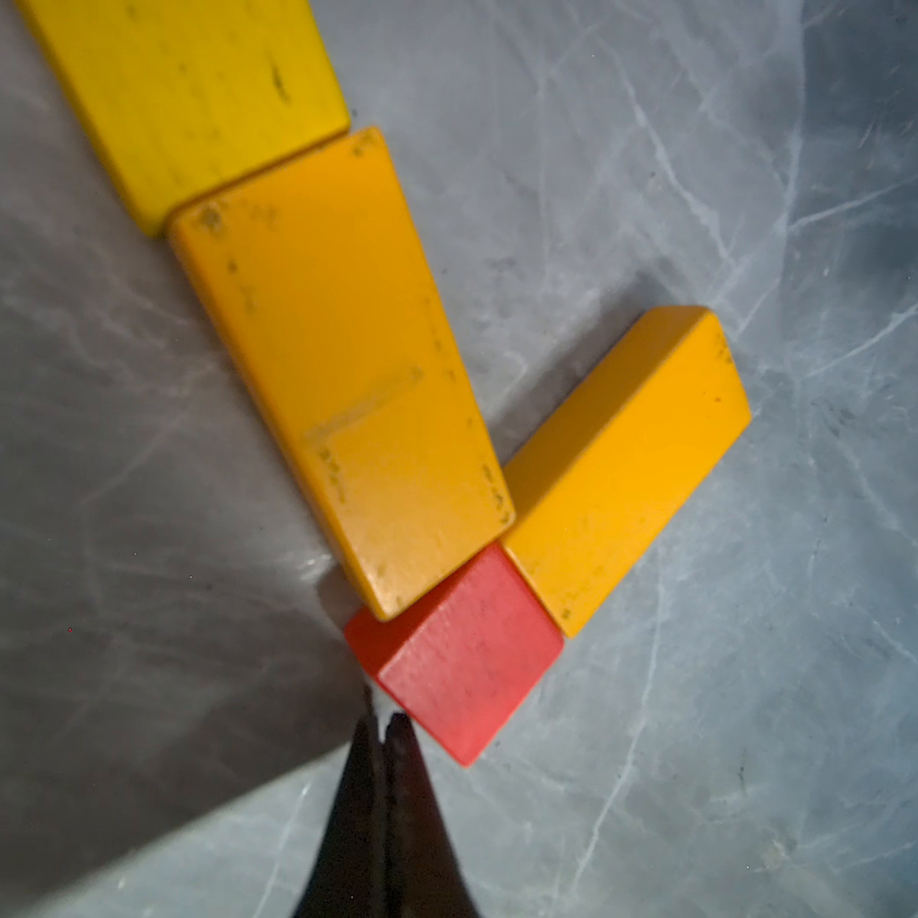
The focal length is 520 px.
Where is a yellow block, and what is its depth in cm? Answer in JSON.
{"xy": [299, 250], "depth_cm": 6.7}
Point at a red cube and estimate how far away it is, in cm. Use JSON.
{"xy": [462, 655], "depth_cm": 9.2}
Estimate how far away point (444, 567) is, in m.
0.087
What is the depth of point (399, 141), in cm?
8.3
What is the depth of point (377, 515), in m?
0.079
